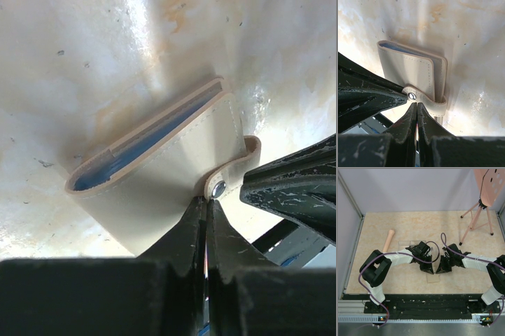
Before grasping the card holder at [169, 168], does the gripper need to go left? Answer in JSON.
Answer: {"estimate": true}
How far must I push the gripper forward so the fingertips line up with the single metal snap at [218, 188]? Measure in m. Answer in JSON.
Answer: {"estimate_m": 0.005}
I need to line up with the single metal snap at [218, 188]. How far sideways? Measure in m. Answer in JSON. Positive means right.
Answer: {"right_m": 0.007}
Find the depth of the card holder at [169, 168]. Measure in m. Answer in JSON.
Answer: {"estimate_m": 0.123}
